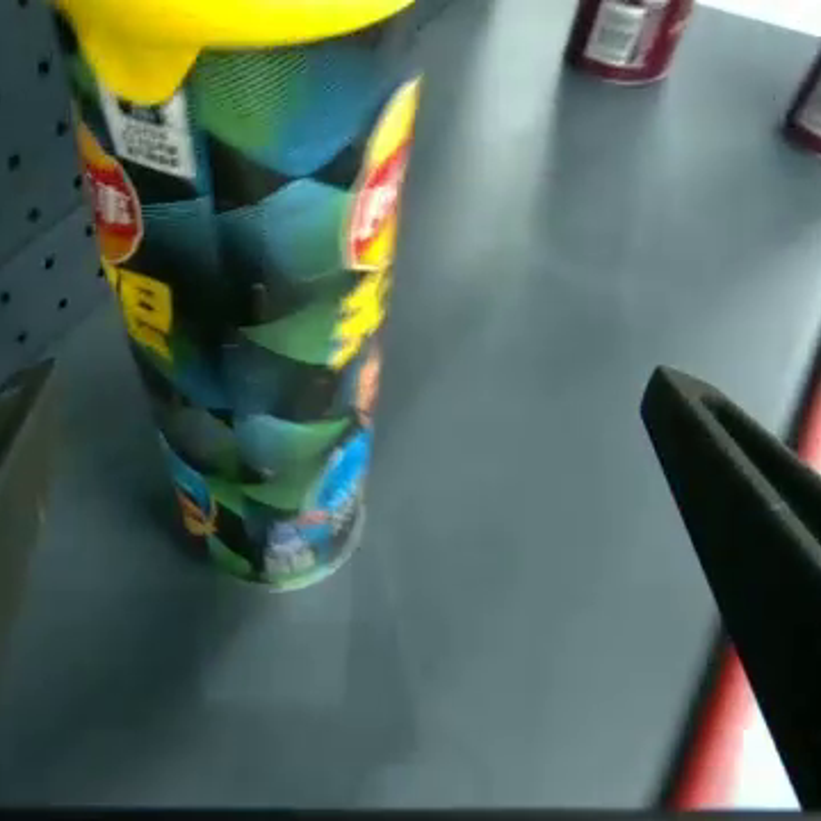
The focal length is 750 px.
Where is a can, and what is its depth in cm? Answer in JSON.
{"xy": [621, 64], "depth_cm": 44.6}
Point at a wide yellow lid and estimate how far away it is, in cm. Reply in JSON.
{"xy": [140, 35], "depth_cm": 11.2}
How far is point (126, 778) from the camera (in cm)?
23.6
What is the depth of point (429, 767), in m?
0.235
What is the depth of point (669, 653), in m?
0.253
